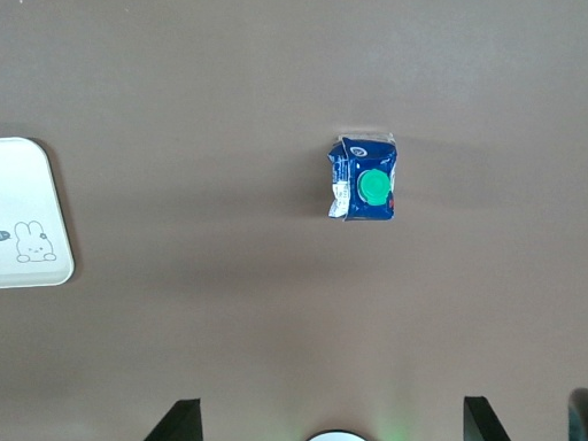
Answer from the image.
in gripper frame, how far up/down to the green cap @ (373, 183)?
8.6 centimetres up
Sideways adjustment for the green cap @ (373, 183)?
2.5 centimetres right
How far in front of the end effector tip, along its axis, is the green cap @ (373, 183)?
29.1 centimetres
